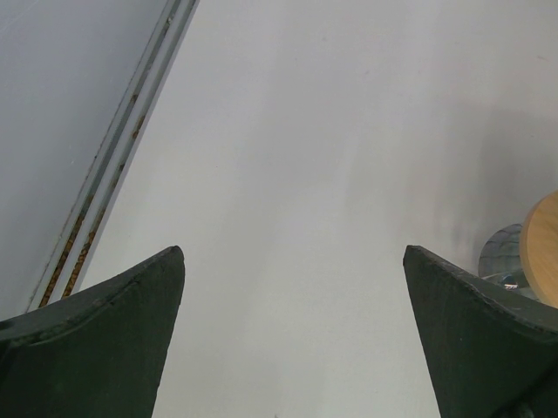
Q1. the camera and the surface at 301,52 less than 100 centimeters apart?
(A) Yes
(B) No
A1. A

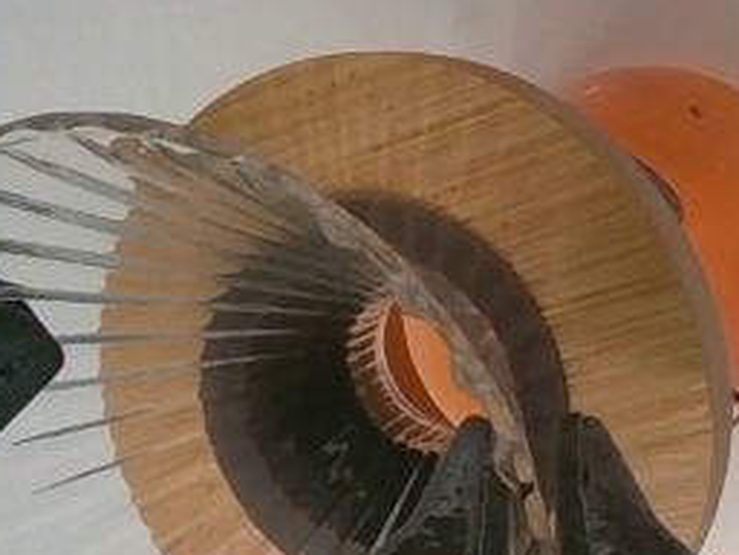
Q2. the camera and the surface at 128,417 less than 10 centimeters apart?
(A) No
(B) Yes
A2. A

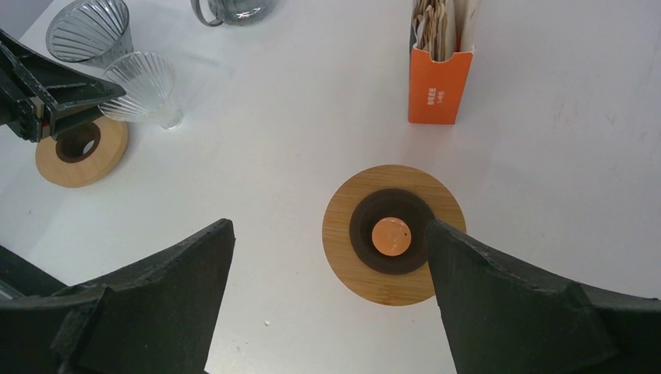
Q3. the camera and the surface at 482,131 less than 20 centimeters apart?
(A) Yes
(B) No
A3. B

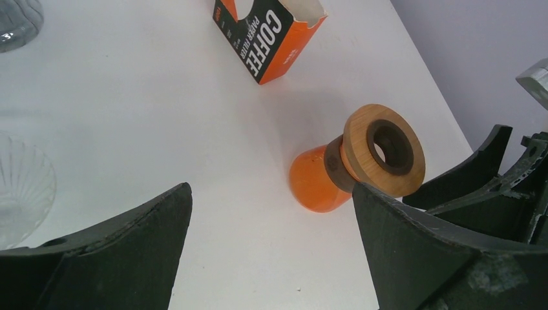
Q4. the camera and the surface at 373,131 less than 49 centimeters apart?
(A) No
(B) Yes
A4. B

